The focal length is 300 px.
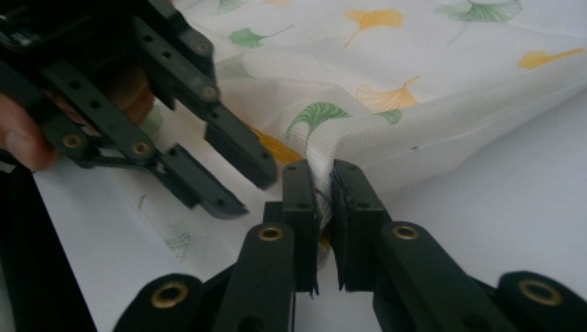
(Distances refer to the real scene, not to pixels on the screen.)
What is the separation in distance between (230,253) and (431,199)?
11.5 cm

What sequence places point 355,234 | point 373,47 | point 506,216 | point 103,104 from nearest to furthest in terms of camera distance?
point 355,234, point 103,104, point 506,216, point 373,47

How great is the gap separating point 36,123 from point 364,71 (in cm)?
20.5

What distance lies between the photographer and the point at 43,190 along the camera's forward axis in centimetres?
22.2

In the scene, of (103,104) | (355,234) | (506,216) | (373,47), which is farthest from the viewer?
(373,47)

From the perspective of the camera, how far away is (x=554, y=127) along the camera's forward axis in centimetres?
17.9

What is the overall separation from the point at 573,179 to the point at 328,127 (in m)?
0.14

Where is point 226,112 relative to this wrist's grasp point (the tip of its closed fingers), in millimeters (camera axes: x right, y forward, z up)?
(-40, 30, 32)

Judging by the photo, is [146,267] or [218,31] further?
[218,31]

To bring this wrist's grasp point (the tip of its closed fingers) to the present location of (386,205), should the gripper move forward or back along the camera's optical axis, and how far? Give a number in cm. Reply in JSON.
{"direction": "forward", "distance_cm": 5.4}

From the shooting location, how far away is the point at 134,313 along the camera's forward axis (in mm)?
50

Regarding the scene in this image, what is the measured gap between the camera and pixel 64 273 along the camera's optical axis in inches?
7.53

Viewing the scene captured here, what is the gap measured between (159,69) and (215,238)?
95mm

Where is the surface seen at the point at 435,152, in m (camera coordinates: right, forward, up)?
(0.075, 0.159, 0.007)

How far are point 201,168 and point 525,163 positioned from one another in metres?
0.17

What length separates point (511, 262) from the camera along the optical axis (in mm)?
140

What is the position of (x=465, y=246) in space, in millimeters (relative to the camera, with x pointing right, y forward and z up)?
(85, 148, -40)

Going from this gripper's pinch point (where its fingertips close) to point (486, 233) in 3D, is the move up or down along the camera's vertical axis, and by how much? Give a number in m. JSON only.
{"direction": "down", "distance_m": 0.027}

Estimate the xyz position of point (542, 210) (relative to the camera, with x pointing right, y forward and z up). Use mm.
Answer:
(126, 152, -23)

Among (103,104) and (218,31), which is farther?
(218,31)

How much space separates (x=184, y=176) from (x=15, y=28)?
81mm

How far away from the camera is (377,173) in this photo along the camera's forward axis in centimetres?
15.0

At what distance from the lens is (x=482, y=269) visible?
0.14 m

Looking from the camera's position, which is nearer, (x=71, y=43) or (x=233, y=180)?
(x=71, y=43)

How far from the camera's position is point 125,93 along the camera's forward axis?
15.5 centimetres

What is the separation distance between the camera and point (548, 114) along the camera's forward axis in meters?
0.18

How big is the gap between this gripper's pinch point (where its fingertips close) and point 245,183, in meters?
0.09
